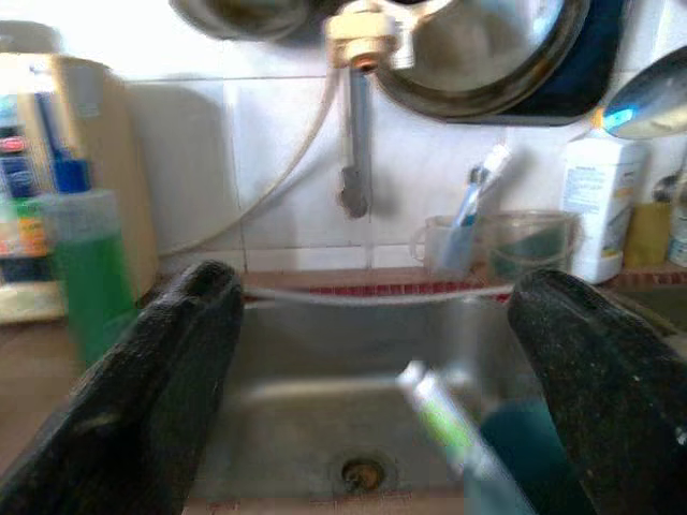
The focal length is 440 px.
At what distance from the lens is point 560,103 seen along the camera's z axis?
1.818ft

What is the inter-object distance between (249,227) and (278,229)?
0.042 m

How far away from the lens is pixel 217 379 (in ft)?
0.283

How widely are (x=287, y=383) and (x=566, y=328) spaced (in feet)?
1.814

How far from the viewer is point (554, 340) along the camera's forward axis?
3.33 inches

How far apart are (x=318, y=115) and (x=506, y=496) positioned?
502 mm

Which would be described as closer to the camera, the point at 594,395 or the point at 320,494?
the point at 594,395

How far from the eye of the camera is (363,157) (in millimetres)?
602

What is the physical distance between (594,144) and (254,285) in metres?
0.478

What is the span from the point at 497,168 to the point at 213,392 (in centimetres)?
52.0

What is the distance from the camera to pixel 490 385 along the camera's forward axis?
0.568m

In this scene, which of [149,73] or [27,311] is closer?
[27,311]

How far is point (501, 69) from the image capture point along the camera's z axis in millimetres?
496

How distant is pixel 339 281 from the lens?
608 mm

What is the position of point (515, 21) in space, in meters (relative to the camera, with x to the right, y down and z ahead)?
(0.193, -0.262, 0.478)

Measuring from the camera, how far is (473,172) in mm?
528

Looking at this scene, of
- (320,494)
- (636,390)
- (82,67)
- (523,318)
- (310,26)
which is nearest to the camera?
(636,390)

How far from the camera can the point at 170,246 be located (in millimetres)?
622

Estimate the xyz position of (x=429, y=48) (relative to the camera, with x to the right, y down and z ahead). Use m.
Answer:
(0.101, -0.244, 0.504)

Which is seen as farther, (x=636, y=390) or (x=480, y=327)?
(x=480, y=327)

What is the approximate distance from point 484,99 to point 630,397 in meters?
0.529

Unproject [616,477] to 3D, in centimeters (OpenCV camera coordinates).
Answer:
(4.2, 3.5, 6.6)

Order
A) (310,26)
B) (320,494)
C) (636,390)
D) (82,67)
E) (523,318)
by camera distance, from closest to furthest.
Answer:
(636,390) → (523,318) → (82,67) → (320,494) → (310,26)
